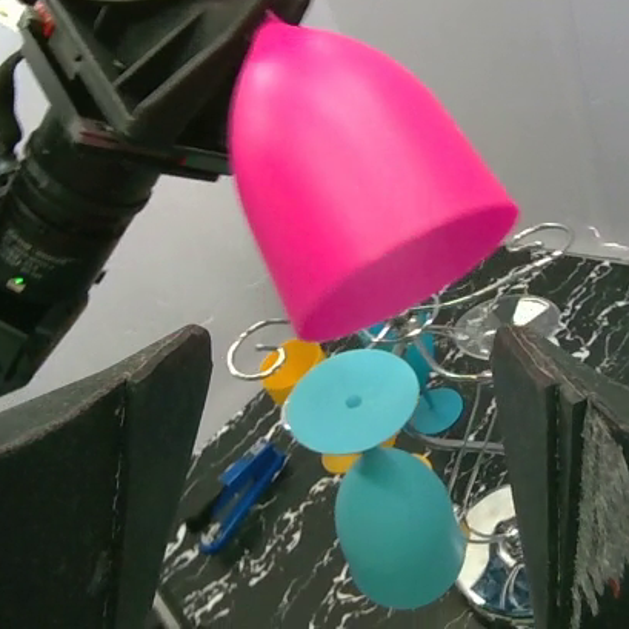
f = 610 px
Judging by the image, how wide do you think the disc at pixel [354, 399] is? approx. 7.4 cm
